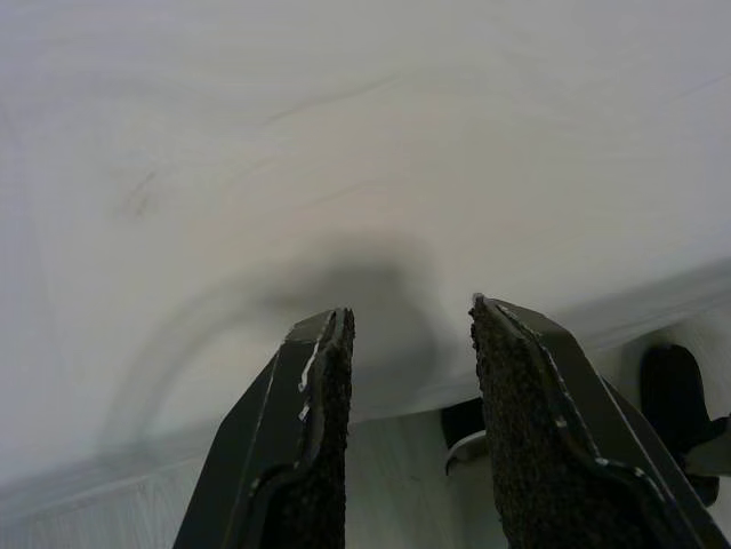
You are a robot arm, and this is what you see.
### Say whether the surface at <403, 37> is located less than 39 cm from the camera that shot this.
yes

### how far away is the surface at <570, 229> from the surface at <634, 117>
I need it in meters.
Close to 0.055 m.

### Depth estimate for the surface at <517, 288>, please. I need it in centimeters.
That's 18.8 cm.

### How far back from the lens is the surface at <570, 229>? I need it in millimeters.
Its depth is about 188 mm.

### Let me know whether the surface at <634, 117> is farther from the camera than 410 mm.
no

